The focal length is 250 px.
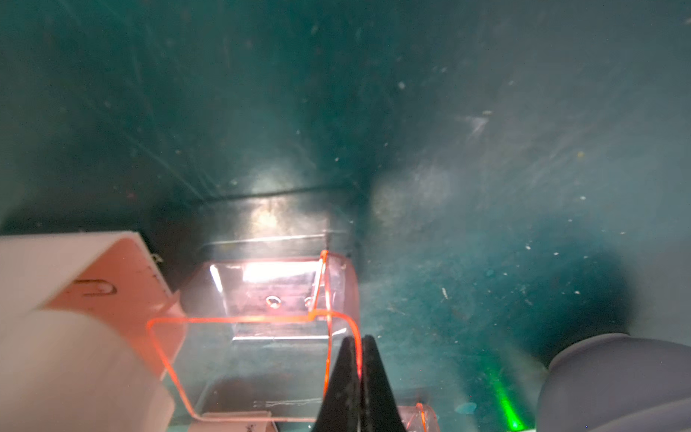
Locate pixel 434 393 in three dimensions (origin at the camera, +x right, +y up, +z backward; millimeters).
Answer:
(62, -114, -174)

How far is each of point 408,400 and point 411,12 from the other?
20.4cm

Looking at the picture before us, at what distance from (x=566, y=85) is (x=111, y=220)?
15.3cm

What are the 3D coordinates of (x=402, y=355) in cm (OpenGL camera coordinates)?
(3.3, -7.5, -14.5)

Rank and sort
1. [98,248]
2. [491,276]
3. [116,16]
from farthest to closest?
[491,276] > [98,248] > [116,16]

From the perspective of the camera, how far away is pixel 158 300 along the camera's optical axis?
0.335 ft

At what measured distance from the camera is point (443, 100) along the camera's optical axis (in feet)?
0.241

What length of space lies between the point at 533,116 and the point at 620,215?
66 millimetres

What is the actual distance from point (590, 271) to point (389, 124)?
0.121m

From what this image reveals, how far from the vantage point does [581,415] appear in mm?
112

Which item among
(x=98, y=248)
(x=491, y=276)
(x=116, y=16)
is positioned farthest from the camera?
(x=491, y=276)

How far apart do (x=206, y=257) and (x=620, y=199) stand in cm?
16.4

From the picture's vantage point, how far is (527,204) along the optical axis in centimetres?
9.5

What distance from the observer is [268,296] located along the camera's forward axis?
0.356 ft

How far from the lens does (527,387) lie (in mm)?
176

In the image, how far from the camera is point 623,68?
0.072m

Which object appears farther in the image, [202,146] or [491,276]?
[491,276]

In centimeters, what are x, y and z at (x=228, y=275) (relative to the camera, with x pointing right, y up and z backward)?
(-4.7, -2.3, -10.3)

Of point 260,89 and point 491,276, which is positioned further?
point 491,276

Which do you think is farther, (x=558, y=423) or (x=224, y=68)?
(x=558, y=423)

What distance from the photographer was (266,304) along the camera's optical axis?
4.36 inches

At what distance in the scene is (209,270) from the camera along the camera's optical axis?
0.102m

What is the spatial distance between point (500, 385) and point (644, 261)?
0.111m
